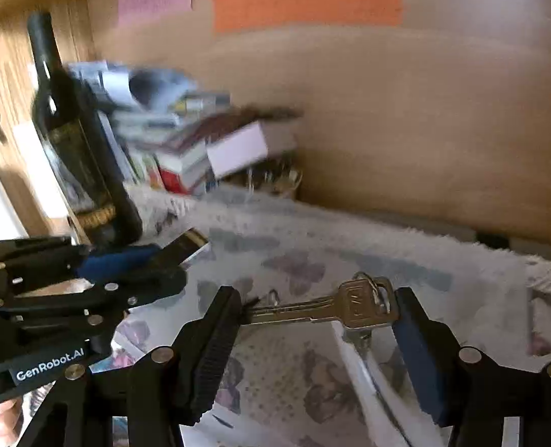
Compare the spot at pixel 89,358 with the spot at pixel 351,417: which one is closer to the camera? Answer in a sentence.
When the spot at pixel 89,358 and the spot at pixel 351,417 are compared by distance to the camera, the closer is the spot at pixel 89,358.
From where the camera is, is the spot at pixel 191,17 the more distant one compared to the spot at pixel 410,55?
Yes.
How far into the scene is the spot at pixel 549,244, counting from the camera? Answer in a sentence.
The spot at pixel 549,244 sits 26.1 cm from the camera.
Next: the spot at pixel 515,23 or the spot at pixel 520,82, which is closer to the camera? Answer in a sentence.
Measured from the camera, the closer of the spot at pixel 515,23 and the spot at pixel 520,82 is the spot at pixel 515,23.
